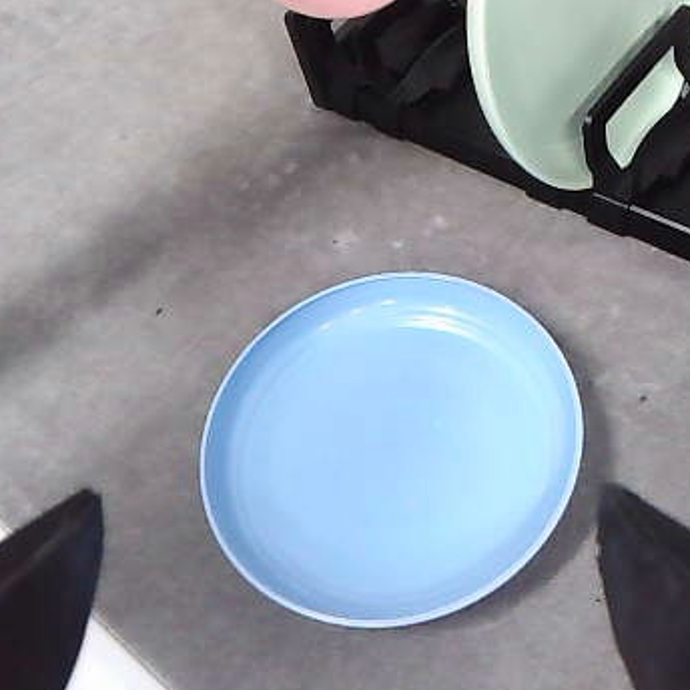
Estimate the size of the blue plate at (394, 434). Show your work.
Actual size ≈ 19.4 cm
Edges: (203, 450), (580, 450)
Size in pixels = 580 - 203 = 377 px
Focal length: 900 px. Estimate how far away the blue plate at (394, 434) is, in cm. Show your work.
Depth = focal length * actual size / size in pixels = 900 * 19.4 / 377 = 46.3 cm
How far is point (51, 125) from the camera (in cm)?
72.3
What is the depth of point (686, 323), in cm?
48.3
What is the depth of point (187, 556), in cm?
47.8
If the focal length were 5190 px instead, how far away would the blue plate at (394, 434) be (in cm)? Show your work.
Depth = focal length * actual size / size in pixels = 5190 * 19.4 / 377 = 267.1 cm
